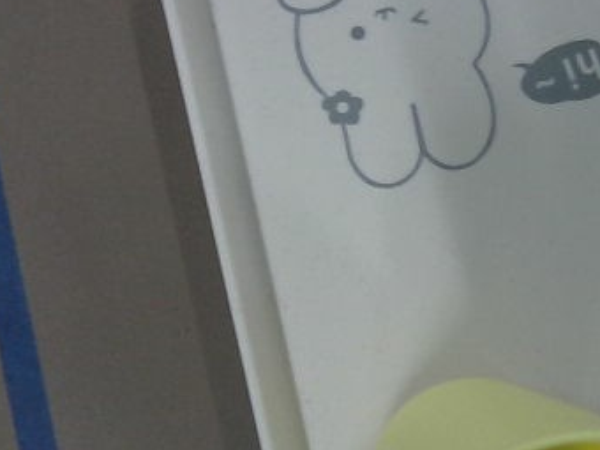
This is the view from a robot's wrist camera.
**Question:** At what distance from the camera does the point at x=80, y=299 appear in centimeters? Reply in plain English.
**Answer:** From where the picture was taken, the point at x=80, y=299 is about 22.3 centimetres away.

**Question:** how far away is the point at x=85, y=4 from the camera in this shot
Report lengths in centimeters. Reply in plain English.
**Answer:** From the viewpoint of this photo, the point at x=85, y=4 is 21.9 centimetres away.

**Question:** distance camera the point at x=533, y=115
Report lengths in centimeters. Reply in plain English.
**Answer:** The z-distance from the camera to the point at x=533, y=115 is 22.2 centimetres.

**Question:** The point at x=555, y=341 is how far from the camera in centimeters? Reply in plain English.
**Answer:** In this image, the depth of the point at x=555, y=341 is roughly 22.5 centimetres.

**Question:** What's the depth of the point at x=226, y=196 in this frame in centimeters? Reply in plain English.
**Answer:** The point at x=226, y=196 appears at a camera distance of 22.0 centimetres.

